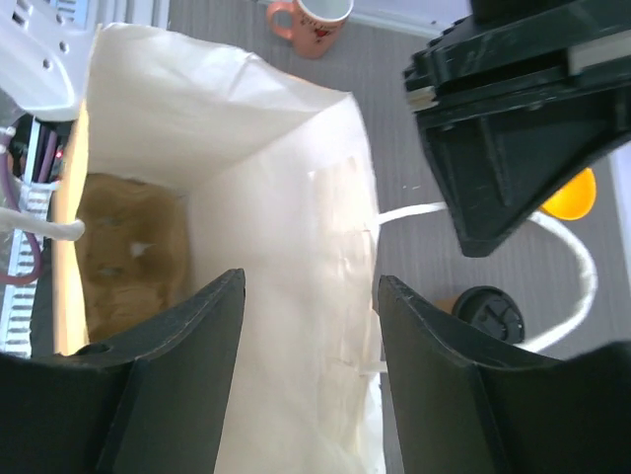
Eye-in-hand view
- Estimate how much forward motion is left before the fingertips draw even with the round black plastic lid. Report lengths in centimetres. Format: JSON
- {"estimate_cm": 11.6}
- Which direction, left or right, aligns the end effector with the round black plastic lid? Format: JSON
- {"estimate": "right"}
